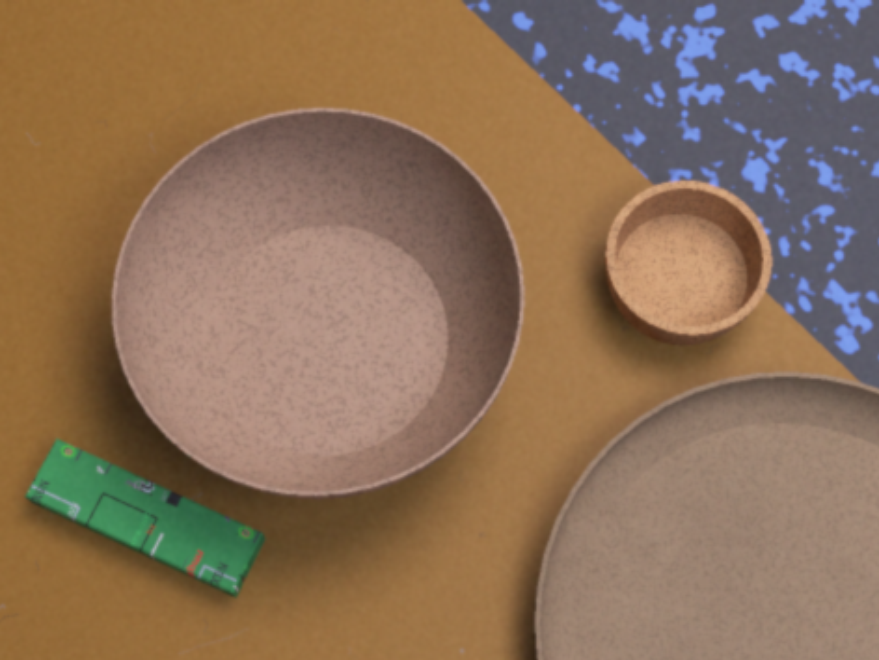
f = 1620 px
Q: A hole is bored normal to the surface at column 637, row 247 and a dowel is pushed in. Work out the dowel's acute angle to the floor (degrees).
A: 89
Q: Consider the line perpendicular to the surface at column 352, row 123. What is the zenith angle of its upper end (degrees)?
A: 82
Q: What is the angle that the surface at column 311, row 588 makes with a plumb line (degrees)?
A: 90
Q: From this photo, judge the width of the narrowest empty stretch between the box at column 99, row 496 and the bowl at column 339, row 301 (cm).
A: 2.0
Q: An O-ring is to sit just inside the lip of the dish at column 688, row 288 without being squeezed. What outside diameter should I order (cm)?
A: 5.7
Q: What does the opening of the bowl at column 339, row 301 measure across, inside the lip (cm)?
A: 14.6
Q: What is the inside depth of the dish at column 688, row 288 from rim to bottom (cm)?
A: 2.0
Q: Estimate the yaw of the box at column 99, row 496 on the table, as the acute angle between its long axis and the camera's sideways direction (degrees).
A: 25
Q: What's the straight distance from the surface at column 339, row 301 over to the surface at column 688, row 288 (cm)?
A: 13.7
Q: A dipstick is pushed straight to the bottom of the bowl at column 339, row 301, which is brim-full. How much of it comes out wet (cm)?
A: 4.9
